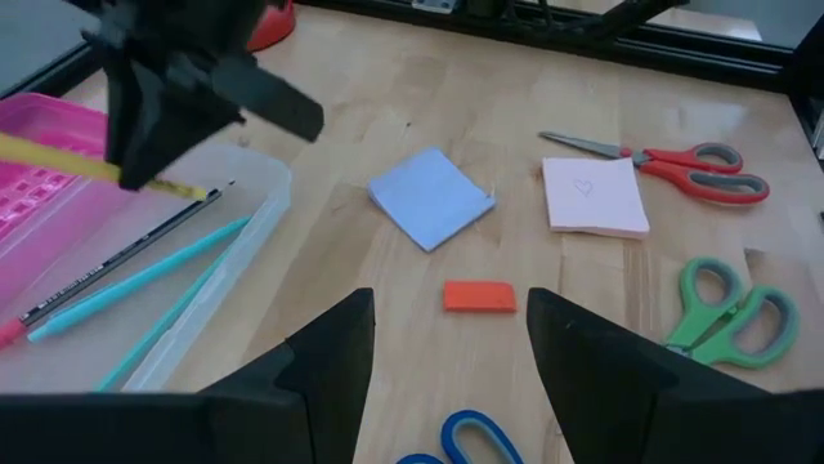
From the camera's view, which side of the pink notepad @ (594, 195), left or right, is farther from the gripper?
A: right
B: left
A: right
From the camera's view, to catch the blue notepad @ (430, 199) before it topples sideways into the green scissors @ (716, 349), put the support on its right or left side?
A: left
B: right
B: right
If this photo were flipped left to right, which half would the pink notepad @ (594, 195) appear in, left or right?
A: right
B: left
B: left
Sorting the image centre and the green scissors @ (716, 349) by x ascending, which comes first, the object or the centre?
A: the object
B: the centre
B: the centre
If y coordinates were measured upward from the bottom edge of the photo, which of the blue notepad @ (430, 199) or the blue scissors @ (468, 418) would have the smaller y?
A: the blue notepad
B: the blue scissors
B: the blue scissors
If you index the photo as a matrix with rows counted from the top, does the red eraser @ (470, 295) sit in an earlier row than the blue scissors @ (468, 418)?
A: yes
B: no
A: yes
